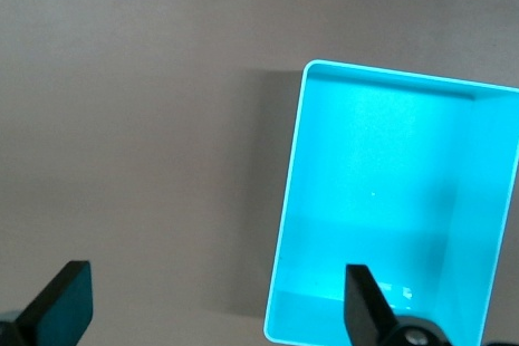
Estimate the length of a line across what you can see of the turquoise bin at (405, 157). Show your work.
Physical size ≈ 24.8 cm
Edge pixels: (285, 198), (503, 232)
Apparent size = √((503 − 285)² + (232 − 198)²) = 221 px
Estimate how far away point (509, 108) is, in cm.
47.7
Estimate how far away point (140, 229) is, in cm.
56.9
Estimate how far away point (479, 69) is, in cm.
53.6
